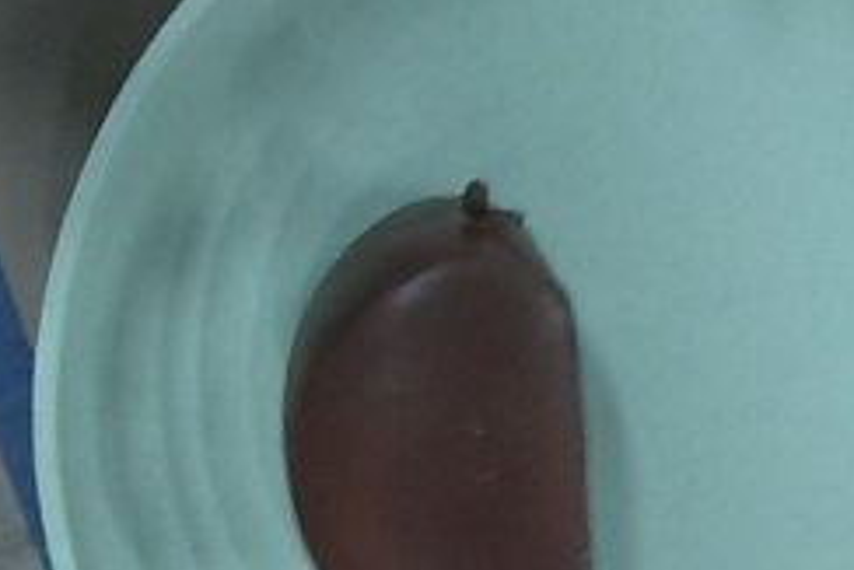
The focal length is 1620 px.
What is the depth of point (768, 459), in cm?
26.0
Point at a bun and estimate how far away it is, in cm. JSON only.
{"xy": [453, 438], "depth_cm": 21.4}
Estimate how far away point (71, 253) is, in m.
0.218
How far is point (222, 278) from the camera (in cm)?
24.2
